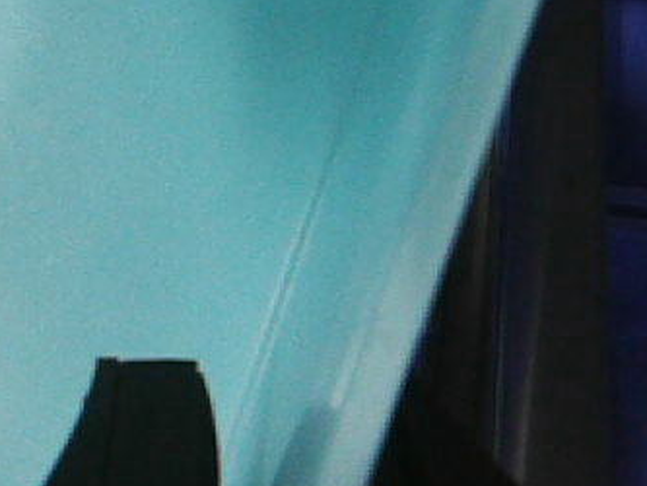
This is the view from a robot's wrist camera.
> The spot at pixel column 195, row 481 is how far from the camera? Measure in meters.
0.087 meters
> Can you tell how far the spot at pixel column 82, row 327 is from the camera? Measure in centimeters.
18.6 centimeters
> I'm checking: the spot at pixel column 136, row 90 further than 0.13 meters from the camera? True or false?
true
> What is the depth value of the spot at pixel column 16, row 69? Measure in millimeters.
181 millimeters
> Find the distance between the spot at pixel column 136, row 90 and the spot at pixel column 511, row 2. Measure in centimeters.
9.8 centimeters
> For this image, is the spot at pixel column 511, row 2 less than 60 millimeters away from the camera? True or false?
false
